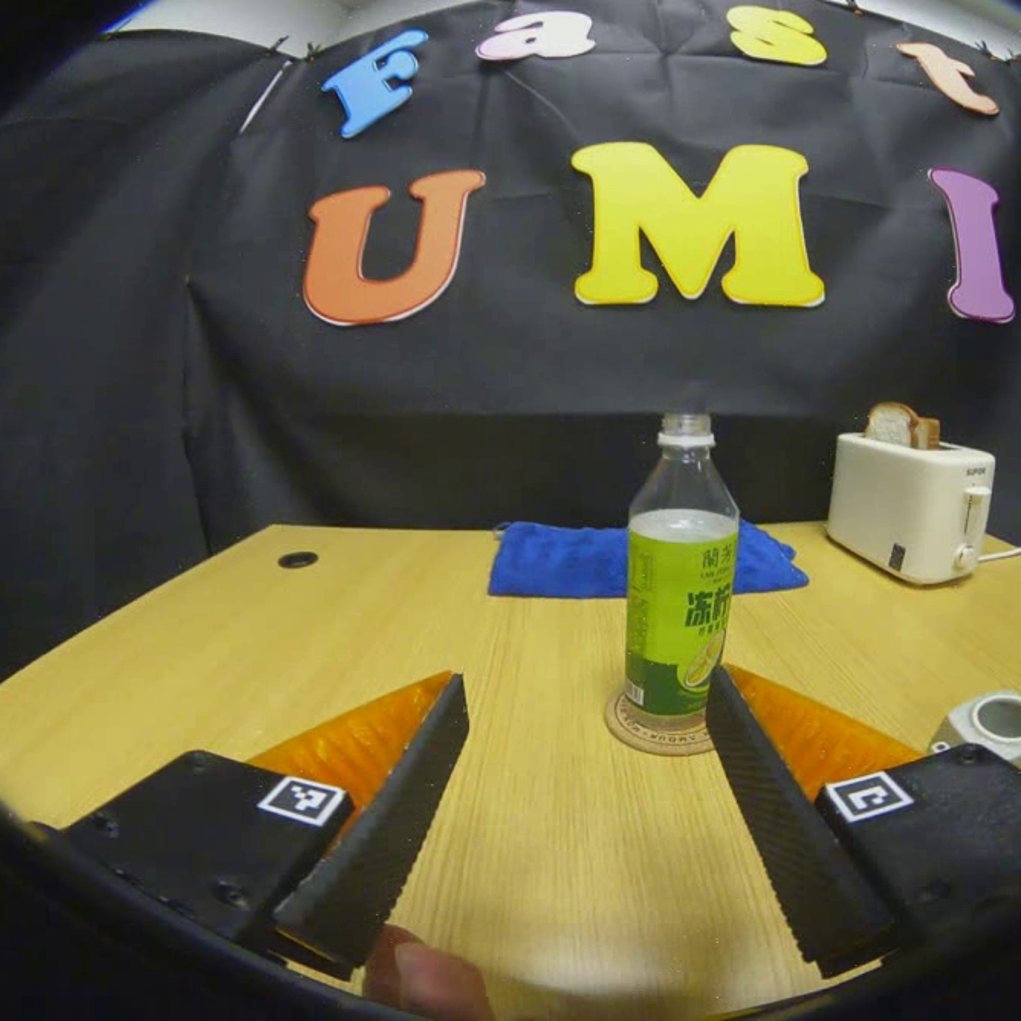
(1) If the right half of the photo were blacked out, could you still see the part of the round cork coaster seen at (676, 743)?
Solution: no
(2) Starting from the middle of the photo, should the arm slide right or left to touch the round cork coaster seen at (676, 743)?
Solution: right
